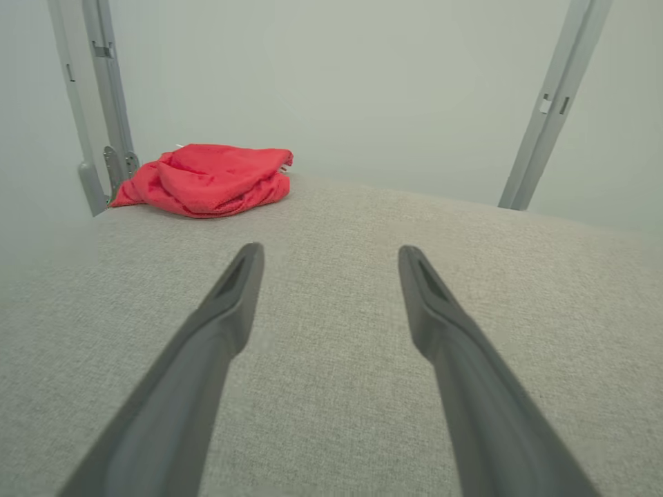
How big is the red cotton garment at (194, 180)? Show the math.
True size: about 18.8 cm
Endpoints: (133, 177), (288, 185)
Size in the image = sqrt((288 - 133)^2 + (185 - 177)^2) = 155 px
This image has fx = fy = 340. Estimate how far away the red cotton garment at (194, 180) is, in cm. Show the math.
Distance from the camera = focal length * true size / size in the image = 340 * 18.8 / 155 = 41.2 cm
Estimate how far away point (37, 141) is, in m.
0.687
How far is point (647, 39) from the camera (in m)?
0.588
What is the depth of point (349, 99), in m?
0.751
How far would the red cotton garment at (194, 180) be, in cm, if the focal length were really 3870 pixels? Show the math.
Distance from the camera = focal length * true size / size in the image = 3870 * 18.8 / 155 = 469.4 cm
